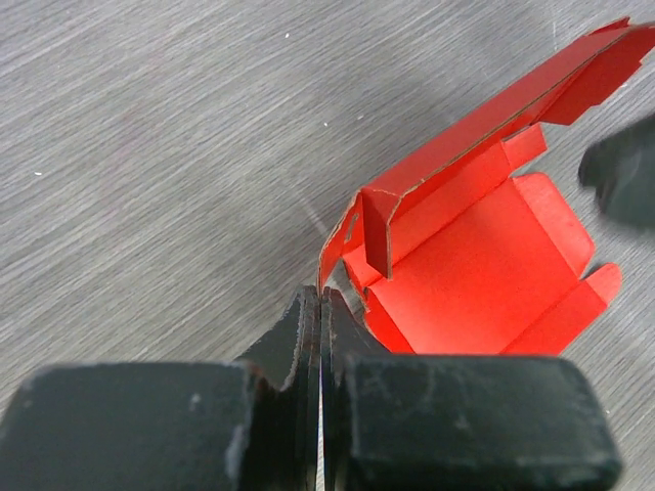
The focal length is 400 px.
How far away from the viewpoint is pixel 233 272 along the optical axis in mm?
215

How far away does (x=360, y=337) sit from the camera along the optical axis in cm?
9.5

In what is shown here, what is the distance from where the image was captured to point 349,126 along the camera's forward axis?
235mm

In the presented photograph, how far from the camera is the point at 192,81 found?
221 mm

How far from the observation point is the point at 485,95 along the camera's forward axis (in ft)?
0.83

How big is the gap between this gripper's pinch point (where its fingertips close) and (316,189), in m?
0.09

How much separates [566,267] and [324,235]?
6.02 inches

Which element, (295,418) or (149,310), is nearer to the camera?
(295,418)

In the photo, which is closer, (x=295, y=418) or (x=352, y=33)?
(x=295, y=418)

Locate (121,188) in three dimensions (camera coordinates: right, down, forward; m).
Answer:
(-0.108, -0.031, 0.208)

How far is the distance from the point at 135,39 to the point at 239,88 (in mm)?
61

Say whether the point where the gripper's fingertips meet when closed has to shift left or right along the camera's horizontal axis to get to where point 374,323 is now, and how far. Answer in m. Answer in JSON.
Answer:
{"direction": "right", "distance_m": 0.029}

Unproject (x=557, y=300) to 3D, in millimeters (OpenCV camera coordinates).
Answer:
(141, 32, 245)

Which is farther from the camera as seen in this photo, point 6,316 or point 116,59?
point 116,59

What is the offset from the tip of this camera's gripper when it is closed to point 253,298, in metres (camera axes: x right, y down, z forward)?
(-0.037, 0.009, 0.066)

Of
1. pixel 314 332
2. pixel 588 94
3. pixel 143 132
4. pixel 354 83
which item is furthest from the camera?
pixel 354 83

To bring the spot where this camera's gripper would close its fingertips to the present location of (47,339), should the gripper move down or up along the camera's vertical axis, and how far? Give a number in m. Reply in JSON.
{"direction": "down", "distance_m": 0.027}

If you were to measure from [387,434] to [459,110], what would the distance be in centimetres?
25.3

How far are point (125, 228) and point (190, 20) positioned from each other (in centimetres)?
12.2

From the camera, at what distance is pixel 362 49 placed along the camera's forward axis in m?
0.24

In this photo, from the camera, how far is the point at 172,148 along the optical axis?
0.706 ft

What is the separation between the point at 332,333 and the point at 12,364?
0.599ft

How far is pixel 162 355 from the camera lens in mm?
204

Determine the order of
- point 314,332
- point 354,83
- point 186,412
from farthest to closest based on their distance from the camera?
point 354,83, point 314,332, point 186,412

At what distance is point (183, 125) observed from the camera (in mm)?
218

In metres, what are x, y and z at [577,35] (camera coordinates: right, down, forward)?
(0.171, -0.146, 0.273)

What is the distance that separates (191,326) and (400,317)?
0.370 feet
